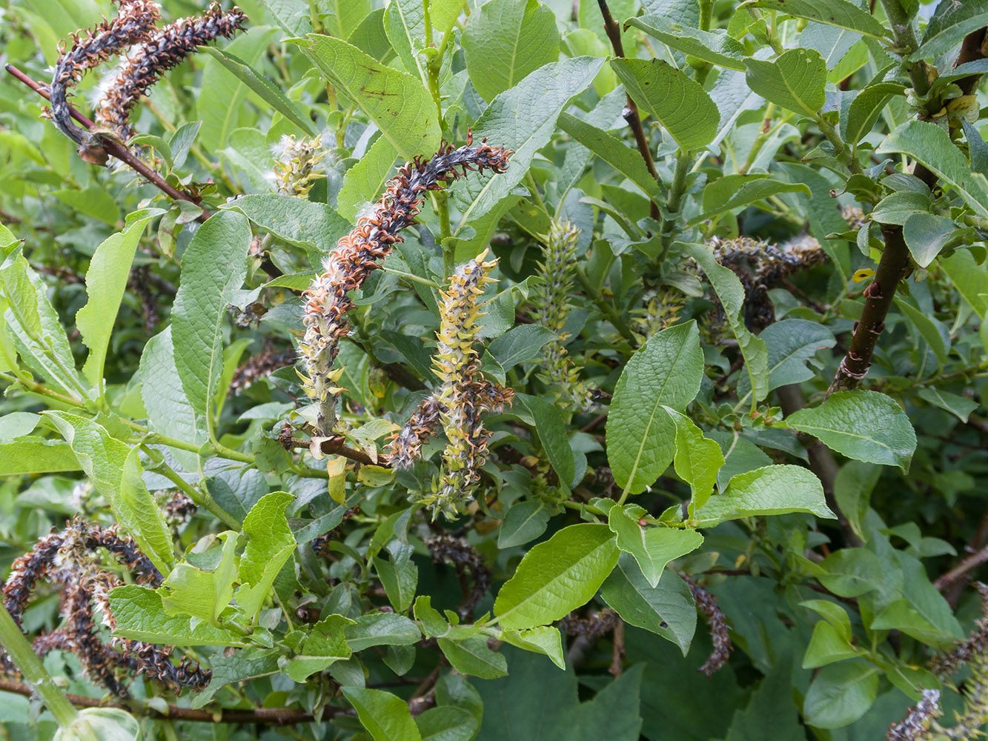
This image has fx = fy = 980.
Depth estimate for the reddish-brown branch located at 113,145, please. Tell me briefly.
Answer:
It's about 10.2 in away.
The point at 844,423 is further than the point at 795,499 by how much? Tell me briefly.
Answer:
Something like 1.4 in.
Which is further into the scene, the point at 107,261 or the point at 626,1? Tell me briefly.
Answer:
It's the point at 626,1.
